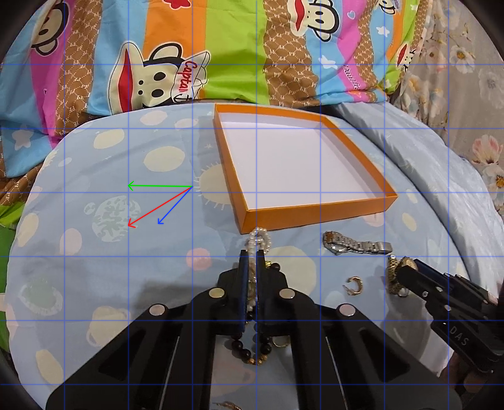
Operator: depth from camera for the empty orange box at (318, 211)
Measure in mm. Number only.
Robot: 166
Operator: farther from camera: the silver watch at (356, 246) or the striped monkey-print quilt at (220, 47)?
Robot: striped monkey-print quilt
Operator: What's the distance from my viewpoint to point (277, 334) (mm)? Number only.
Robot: 67
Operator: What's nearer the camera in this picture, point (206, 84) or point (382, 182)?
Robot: point (382, 182)
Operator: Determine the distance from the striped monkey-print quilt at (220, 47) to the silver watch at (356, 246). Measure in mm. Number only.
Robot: 434
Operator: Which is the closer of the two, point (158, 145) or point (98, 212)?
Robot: point (98, 212)
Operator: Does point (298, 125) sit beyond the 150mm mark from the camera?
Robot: Yes
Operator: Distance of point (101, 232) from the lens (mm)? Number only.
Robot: 132
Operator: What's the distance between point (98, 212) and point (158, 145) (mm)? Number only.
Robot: 116
